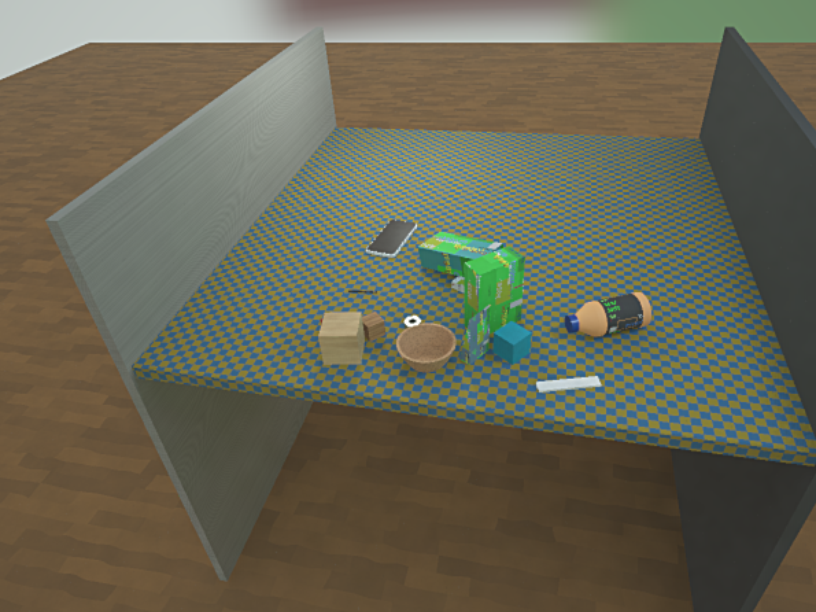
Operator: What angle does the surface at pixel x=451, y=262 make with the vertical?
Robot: 1°
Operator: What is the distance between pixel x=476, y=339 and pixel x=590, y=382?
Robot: 18.9 cm
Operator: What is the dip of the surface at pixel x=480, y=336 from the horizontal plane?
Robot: 90°
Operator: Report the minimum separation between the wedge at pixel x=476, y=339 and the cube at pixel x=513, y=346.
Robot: 1.0 cm
